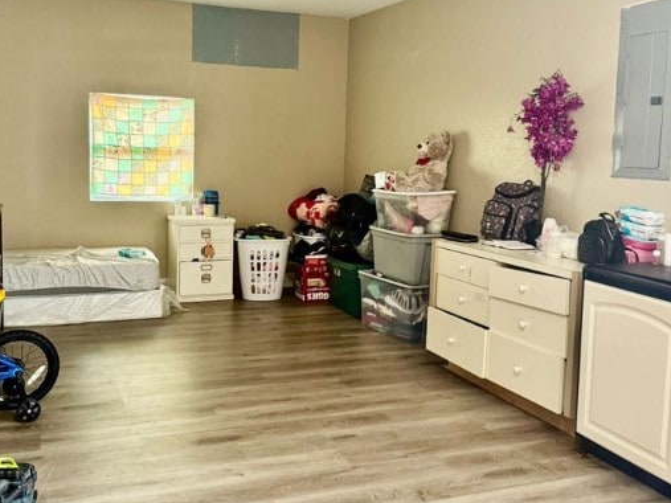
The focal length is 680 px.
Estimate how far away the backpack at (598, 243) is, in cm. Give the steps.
Endpoints: (602, 213), (602, 266)
Physical size ≈ 23.1 cm
Size in pixels = 266 - 213 = 53 px
Depth = focal length * physical size / size in pixels = 680 * 23.1 / 53 = 296.4 cm
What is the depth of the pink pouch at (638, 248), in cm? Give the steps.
Endpoints: (624, 250), (658, 250)
Physical size ≈ 14.7 cm
Size in pixels = 658 - 624 = 34 px
Depth = focal length * physical size / size in pixels = 680 * 14.7 / 34 = 294.0 cm
